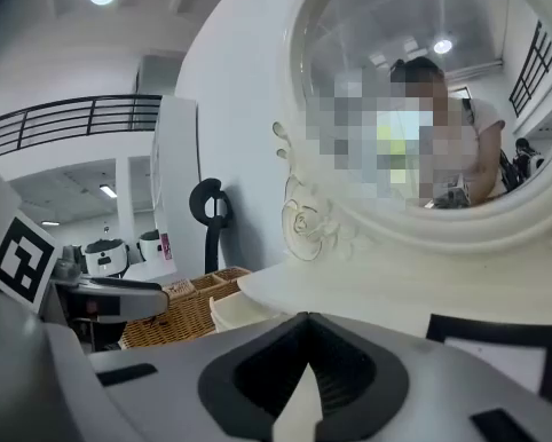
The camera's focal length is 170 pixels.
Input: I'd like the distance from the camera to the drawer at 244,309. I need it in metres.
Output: About 0.312 metres
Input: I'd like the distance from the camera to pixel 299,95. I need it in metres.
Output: About 0.303 metres
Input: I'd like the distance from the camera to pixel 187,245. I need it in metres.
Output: About 1.037 metres
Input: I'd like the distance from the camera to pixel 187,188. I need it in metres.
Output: About 1.074 metres
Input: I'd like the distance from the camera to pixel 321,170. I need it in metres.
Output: About 0.280 metres
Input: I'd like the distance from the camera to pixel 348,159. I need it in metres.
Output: About 0.267 metres
